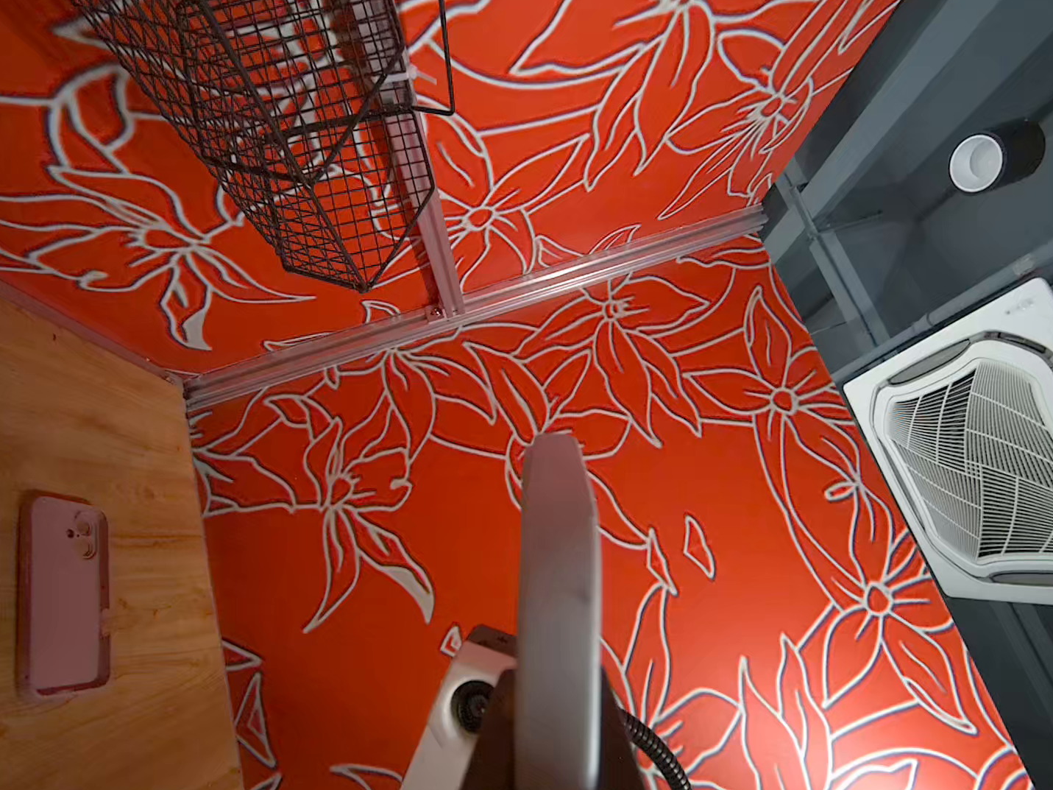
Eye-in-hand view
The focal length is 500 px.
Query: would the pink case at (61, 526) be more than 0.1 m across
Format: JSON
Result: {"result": false}
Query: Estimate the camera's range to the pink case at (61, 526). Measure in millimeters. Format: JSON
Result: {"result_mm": 426}
